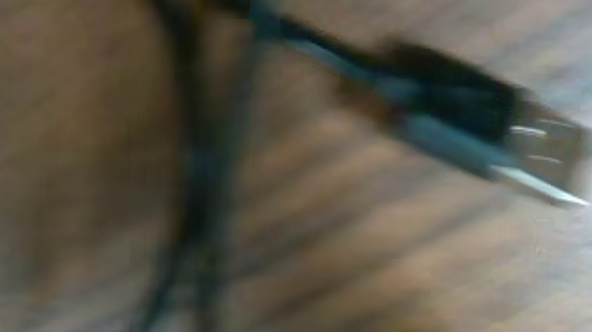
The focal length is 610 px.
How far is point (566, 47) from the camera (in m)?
0.091
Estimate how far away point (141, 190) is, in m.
0.102
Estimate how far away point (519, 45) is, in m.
0.091
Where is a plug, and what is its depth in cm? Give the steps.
Position in the image: (465, 115)
Opposite edges: (382, 80), (581, 168)
Size in the image = sqrt((581 - 382)^2 + (168 - 80)^2) = 218 px
True size: about 3.5 cm
Distance from the camera = focal length * true size / size in the image = 610 * 3.5 / 218 = 9.8 cm
